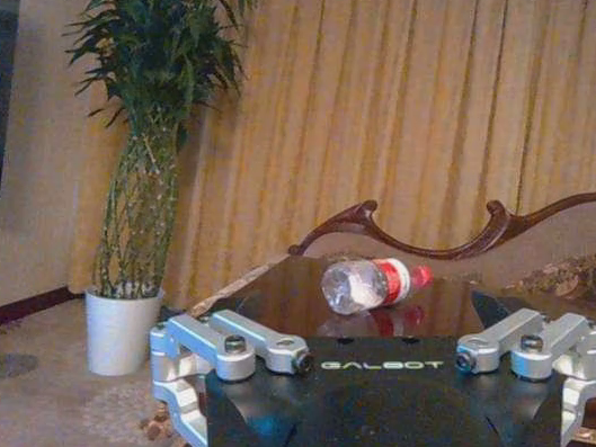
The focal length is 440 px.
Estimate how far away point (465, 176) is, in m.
2.44
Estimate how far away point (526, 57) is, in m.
2.40
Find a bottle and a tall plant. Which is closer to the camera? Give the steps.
Bottle: at (362, 285), depth ≈ 54.5 cm
Tall plant: at (159, 26), depth ≈ 182.2 cm
Comparison: 54.5 < 182.2
Closer: bottle
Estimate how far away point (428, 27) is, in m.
2.48
